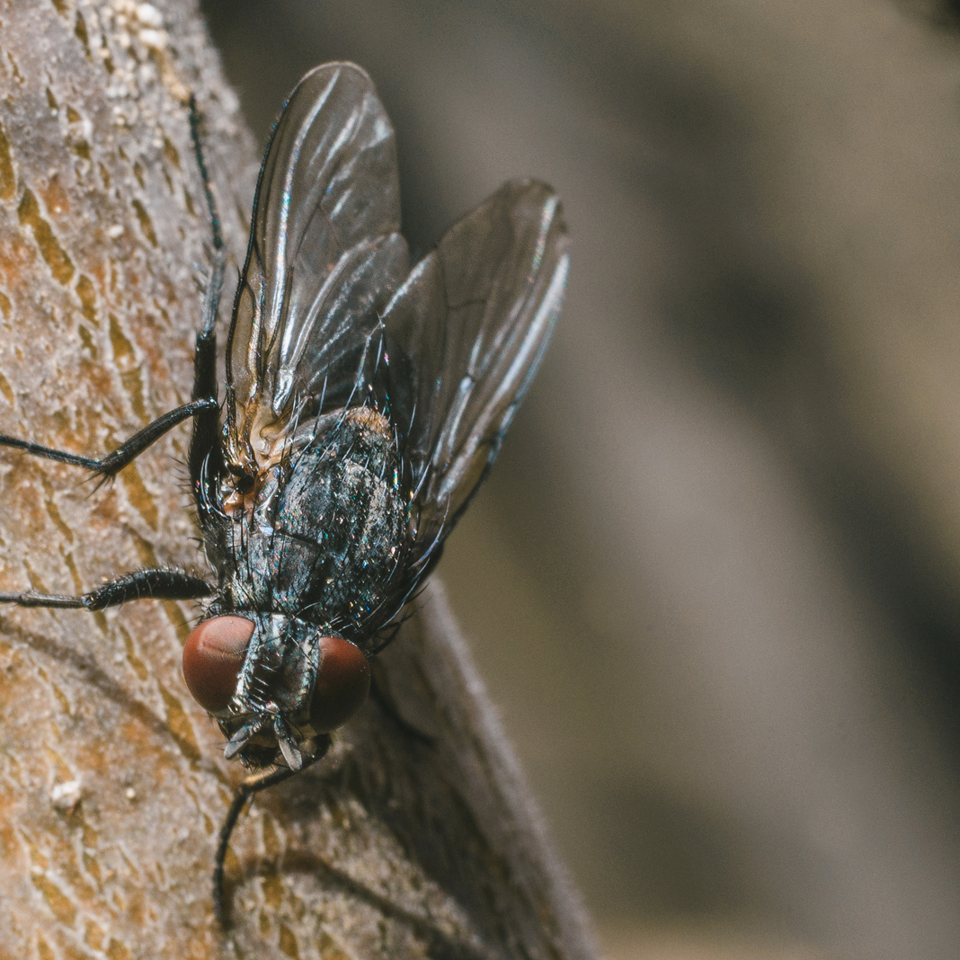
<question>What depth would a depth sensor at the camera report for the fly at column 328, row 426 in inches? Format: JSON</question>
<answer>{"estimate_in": 0.7}</answer>
